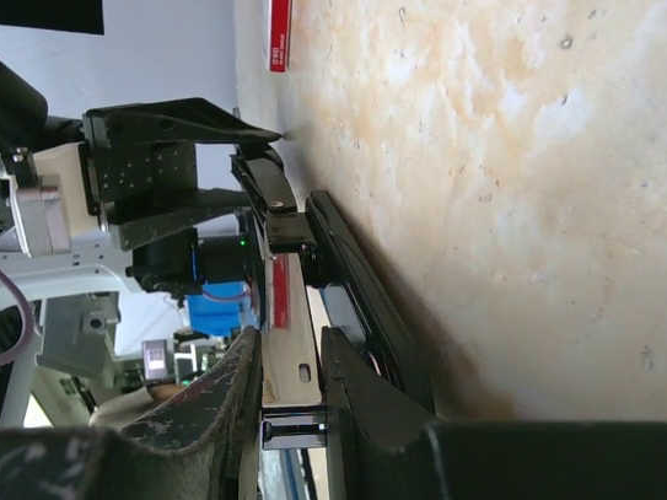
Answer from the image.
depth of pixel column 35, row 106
331 mm
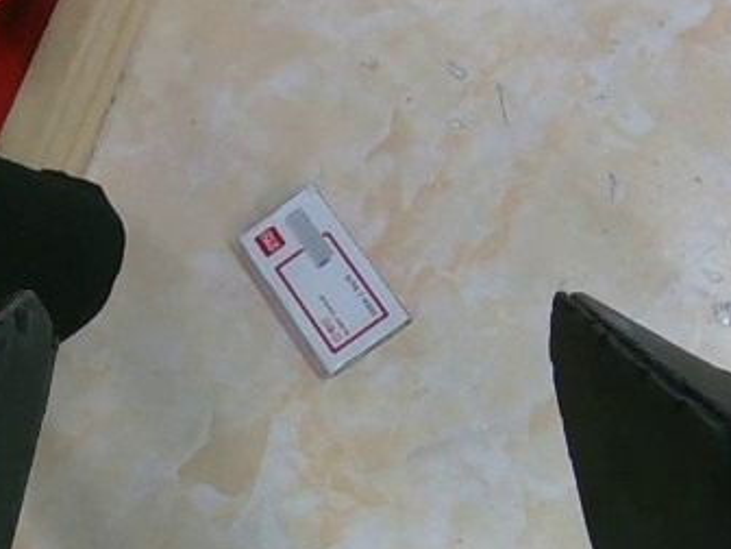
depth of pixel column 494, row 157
360 mm
